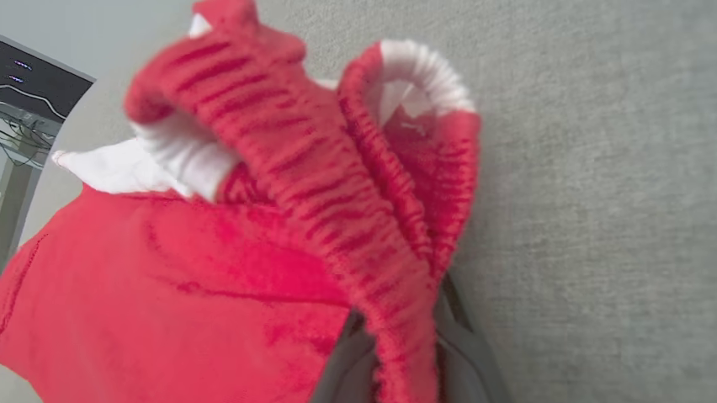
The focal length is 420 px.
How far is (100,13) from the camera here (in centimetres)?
71.9

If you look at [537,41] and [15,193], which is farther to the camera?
[15,193]

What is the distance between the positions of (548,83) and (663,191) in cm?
3.9

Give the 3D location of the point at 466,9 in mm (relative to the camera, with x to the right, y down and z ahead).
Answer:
(34, -61, 128)

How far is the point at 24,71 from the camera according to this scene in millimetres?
1172

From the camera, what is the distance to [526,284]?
8.8 centimetres

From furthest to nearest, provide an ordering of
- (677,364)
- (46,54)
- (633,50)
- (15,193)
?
1. (15,193)
2. (46,54)
3. (633,50)
4. (677,364)

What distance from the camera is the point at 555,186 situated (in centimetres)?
9.0

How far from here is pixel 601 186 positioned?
8.3cm

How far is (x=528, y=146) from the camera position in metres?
0.097

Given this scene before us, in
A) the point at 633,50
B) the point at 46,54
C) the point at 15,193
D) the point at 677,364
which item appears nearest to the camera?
the point at 677,364

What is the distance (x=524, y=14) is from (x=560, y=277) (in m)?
0.075

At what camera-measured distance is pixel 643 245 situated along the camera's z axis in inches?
2.94

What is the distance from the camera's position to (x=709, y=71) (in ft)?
0.249

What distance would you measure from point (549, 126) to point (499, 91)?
0.064 feet

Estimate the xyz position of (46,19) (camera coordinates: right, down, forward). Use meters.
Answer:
(-0.528, -0.309, 0.741)

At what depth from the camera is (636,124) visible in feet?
0.270

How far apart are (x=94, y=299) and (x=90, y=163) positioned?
3.08 inches

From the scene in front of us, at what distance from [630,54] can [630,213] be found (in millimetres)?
38

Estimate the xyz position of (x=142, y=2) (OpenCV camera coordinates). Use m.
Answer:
(-0.345, -0.319, 0.693)

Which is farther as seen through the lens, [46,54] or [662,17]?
[46,54]

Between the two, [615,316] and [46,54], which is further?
[46,54]

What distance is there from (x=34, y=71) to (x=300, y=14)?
4.311 ft
